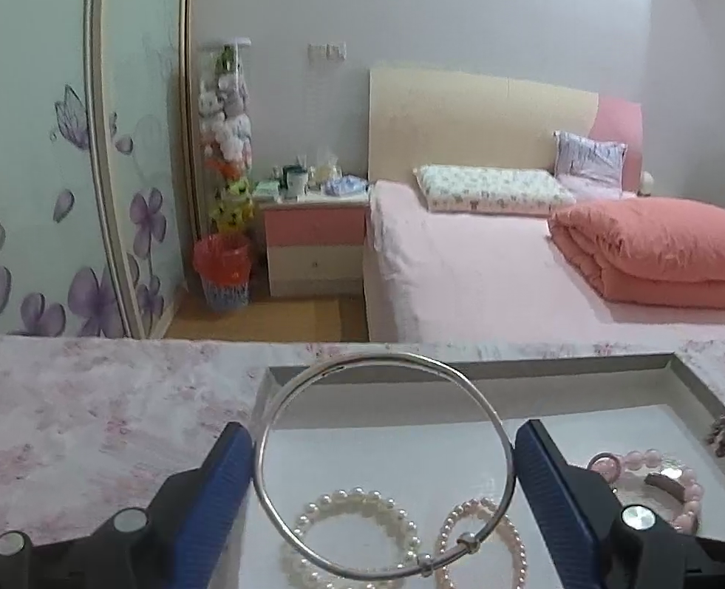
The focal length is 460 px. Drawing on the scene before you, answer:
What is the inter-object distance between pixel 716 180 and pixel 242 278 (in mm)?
2872

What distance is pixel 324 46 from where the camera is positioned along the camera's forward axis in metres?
1.91

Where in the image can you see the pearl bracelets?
[351, 546]

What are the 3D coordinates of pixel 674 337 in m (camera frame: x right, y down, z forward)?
(0.811, 0.103, 0.979)

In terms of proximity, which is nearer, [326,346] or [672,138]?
[326,346]

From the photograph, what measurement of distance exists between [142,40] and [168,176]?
0.64m

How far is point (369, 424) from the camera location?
29.3 centimetres

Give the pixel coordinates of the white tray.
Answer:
(664,419)

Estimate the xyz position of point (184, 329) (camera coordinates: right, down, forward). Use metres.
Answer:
(-0.758, 0.144, 1.824)

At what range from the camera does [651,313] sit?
108.4 centimetres

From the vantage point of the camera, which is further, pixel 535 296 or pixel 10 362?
pixel 535 296

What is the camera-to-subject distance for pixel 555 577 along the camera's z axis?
18.3 centimetres

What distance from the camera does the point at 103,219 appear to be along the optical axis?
4.323 ft

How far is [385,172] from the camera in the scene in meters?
2.10

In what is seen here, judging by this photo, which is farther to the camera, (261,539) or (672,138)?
(672,138)

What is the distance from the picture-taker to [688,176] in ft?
7.18

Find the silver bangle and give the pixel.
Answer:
(383, 465)

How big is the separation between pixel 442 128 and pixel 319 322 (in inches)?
42.10

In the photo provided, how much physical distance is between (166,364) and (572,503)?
1.138 feet

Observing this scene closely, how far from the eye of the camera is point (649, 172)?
7.163ft
